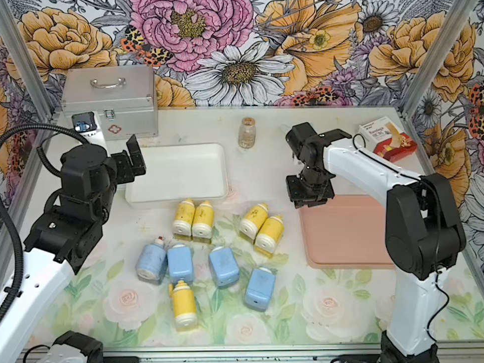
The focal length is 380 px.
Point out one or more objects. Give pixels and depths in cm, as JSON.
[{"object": "small glass bottle", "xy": [247, 133], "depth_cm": 111.6}]
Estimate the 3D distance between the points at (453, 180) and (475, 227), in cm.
14.2
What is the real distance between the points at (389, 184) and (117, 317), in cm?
63.4
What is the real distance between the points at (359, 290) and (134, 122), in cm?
73.7
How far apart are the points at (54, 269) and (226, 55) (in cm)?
80.6
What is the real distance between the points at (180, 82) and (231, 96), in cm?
17.5
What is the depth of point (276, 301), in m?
0.854
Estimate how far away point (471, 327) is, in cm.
81.7
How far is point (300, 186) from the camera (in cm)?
86.6
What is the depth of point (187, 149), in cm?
112.9
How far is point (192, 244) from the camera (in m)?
0.943
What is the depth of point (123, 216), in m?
0.984
